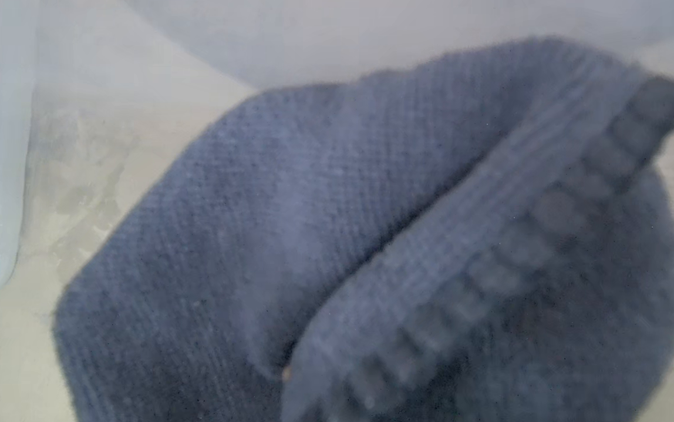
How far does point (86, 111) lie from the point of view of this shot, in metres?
~0.273 m

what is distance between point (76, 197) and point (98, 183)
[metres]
~0.019 m

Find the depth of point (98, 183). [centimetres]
~26.7 cm

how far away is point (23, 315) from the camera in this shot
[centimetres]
~28.3 cm

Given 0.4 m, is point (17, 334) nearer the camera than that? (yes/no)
Yes

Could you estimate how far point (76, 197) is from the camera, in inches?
~10.7 in

